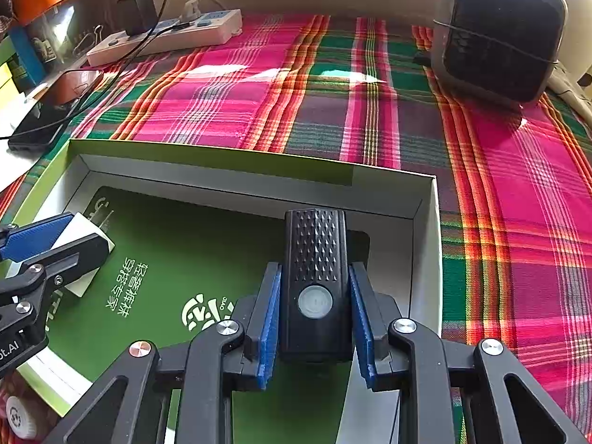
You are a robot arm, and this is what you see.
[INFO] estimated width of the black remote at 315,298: 2.5 centimeters
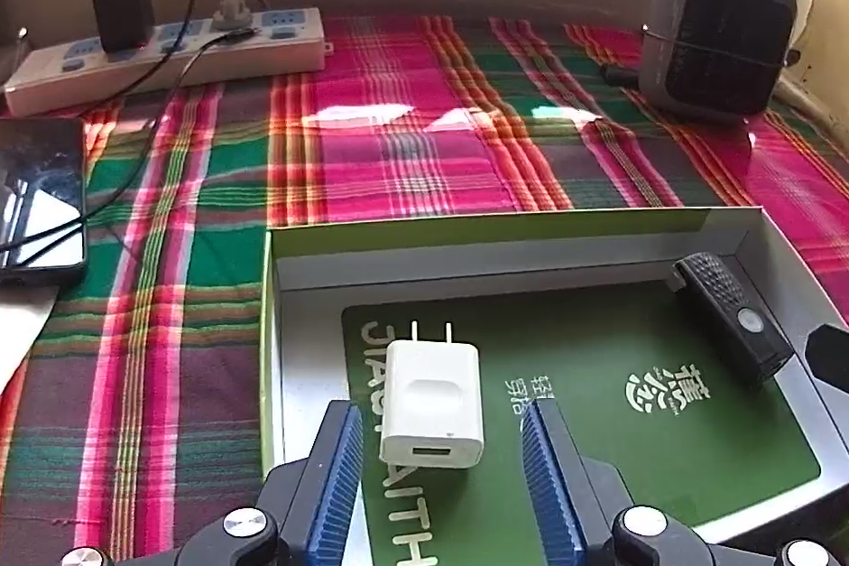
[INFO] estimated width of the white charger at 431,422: 3.2 centimeters
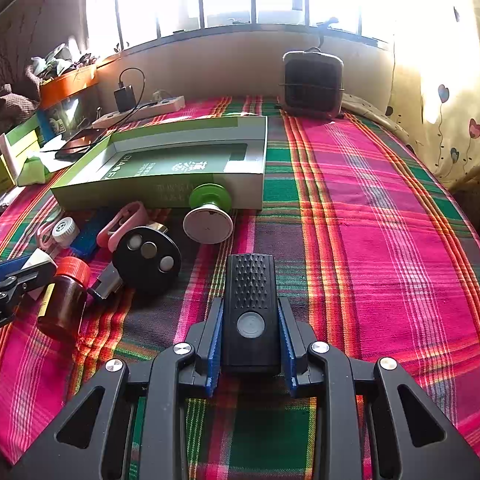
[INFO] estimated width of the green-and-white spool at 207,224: 2.6 centimeters
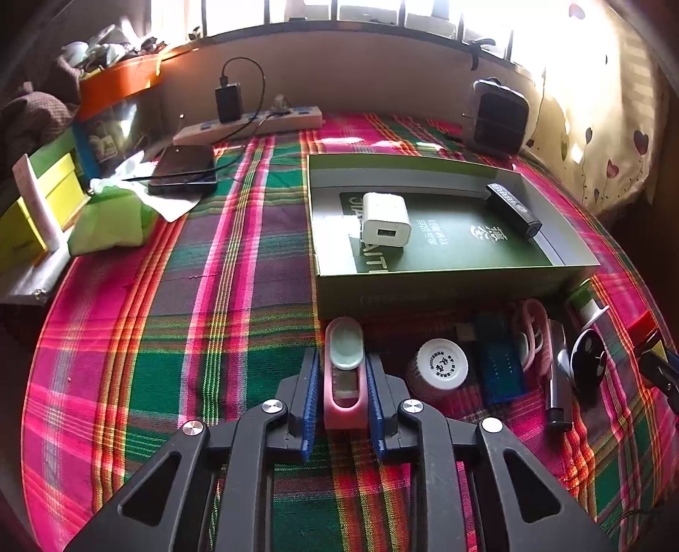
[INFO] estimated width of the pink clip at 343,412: 1.7 centimeters
